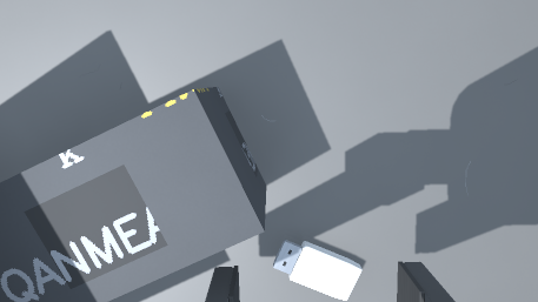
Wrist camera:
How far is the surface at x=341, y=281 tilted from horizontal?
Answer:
About 1 deg
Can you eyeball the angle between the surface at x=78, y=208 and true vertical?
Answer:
About 90 deg
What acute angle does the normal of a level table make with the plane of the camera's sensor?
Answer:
About 80 deg
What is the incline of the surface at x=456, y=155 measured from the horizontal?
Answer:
About 0 deg
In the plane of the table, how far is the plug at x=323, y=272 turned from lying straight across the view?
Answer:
About 23 deg
